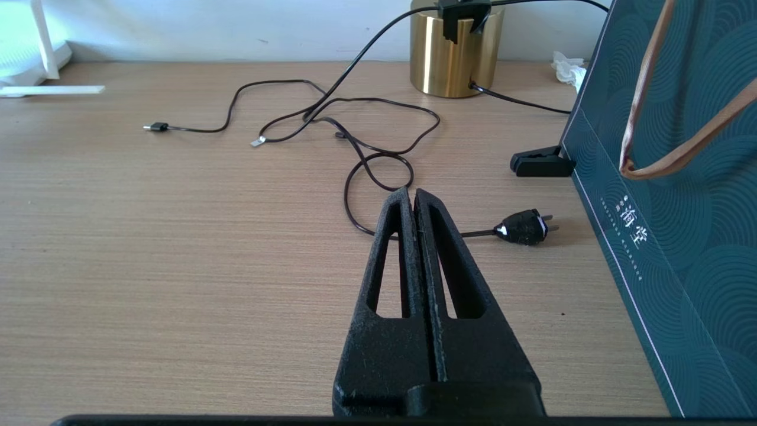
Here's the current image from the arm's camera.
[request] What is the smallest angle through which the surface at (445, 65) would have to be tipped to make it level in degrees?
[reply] 88
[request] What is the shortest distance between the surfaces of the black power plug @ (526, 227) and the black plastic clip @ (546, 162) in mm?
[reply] 64
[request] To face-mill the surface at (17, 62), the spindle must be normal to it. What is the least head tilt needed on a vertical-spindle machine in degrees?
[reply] 3
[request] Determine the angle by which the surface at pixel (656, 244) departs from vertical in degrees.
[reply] 0
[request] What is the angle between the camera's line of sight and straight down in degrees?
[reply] 43
